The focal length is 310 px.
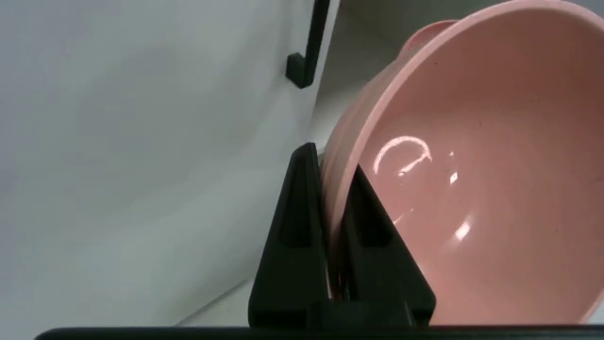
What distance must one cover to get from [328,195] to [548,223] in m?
0.138

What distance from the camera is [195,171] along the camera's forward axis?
27.4 cm

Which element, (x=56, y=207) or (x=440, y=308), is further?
(x=56, y=207)

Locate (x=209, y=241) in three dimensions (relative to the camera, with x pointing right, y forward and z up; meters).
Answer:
(-0.115, 0.387, -0.085)

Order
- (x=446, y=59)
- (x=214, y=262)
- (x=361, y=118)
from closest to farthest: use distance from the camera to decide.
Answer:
(x=361, y=118)
(x=446, y=59)
(x=214, y=262)

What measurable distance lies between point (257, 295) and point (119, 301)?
36.7cm

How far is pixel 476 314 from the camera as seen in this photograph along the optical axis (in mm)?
156

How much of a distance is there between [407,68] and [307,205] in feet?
0.168

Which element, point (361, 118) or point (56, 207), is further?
point (56, 207)

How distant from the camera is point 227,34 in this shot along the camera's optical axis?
0.197 m

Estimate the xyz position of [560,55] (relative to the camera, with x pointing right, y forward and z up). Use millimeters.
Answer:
(102, 119, 46)

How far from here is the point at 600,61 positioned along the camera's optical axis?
115mm

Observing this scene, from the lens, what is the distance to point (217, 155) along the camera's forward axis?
27.7 centimetres

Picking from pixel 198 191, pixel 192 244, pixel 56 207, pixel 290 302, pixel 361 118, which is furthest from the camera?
pixel 192 244

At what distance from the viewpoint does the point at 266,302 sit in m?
0.069

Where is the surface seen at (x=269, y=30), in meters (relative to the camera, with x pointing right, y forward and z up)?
(-0.022, 0.215, 0.101)

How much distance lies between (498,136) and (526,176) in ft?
0.087

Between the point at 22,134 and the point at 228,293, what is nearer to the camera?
the point at 22,134

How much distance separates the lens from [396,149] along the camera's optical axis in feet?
0.553

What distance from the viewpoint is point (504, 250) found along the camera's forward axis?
167 millimetres

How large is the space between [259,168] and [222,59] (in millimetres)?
150

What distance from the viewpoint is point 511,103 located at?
15.0 centimetres

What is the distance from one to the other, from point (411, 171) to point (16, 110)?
0.209 metres
